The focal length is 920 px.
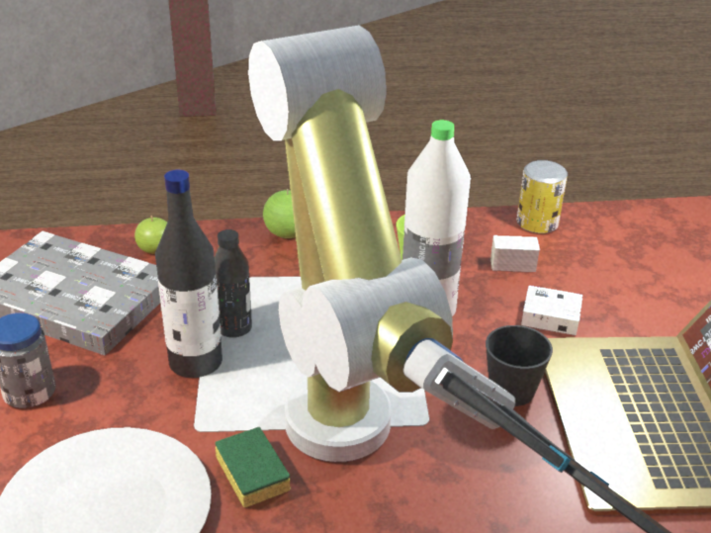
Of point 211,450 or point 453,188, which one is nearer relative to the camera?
point 211,450

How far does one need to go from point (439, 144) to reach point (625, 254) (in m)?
0.488

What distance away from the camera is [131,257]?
1.521 m

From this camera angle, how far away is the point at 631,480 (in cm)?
113.1

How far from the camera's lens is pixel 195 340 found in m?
1.244

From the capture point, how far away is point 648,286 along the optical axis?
4.879 feet

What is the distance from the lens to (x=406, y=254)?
134.8 centimetres

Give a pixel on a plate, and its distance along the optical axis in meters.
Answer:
(104, 502), 1.095 meters

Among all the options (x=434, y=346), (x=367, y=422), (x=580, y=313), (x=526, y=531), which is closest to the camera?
(x=434, y=346)

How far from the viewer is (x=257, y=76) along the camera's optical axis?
0.989 metres

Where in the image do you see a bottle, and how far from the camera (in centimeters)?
(437, 209), 127.4 centimeters

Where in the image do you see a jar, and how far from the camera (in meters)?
(21,360), 1.177 meters

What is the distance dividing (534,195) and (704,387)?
17.76 inches

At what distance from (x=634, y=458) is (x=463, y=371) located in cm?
48.2

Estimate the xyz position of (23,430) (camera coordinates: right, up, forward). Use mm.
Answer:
(-431, -213, 1195)

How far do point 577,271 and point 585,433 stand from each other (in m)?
0.391

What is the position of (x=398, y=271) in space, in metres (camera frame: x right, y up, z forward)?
(0.042, -0.005, 0.899)

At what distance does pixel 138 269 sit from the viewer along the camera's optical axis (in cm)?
143.6

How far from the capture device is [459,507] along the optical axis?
110.5cm

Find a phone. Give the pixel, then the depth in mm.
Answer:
(637, 516), 648 mm

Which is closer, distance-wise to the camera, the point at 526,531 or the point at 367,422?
the point at 526,531
